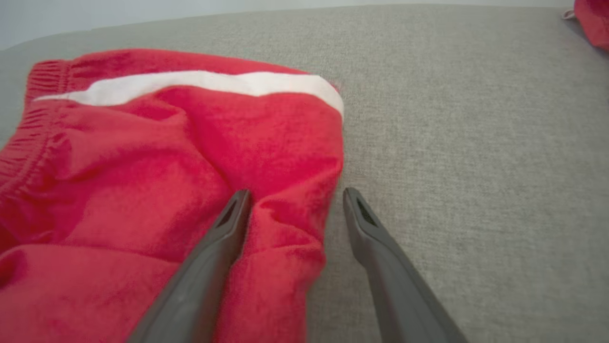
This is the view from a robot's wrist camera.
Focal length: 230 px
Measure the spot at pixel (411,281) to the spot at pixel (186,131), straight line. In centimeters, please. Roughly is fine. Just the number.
11
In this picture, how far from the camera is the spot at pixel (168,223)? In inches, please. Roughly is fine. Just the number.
3
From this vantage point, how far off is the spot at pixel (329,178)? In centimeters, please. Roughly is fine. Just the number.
10
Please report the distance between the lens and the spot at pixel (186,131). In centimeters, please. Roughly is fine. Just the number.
10
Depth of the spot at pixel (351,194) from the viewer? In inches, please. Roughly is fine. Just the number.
4
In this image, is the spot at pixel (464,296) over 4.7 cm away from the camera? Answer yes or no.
Yes.
